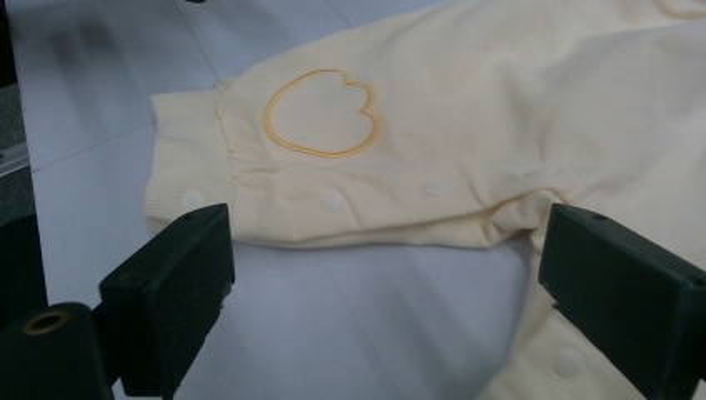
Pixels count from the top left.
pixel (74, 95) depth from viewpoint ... 0.217 m.
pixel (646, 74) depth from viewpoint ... 0.173 m.
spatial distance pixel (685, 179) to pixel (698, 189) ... 0.006 m.
